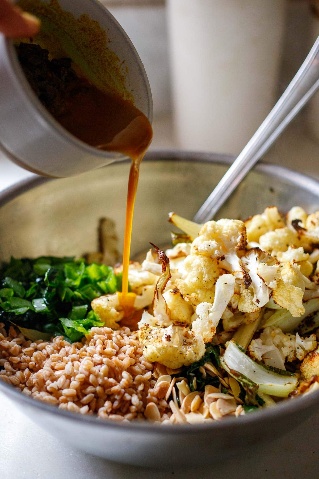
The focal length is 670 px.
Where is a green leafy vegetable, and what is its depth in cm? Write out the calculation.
Pixel: (257, 374)
Endpoints: (222, 356), (291, 390)
Span in the image = √((291 - 222)² + (390 - 356)²) = 77 px
Real span ≈ 5.2 cm
Depth = focal length · real span / span in the image = 670 · 5.2 / 77 = 45.2 cm
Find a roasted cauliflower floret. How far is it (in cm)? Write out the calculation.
Pixel: (171, 345)
Endpoints: (139, 338), (204, 352)
Span in the image = √((204 - 139)² + (352 - 338)²) = 66 px
Real span ≈ 4.6 cm
Depth = focal length · real span / span in the image = 670 · 4.6 / 66 = 46.7 cm
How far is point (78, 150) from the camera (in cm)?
41.7
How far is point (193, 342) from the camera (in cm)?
45.9
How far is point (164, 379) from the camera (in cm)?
46.1
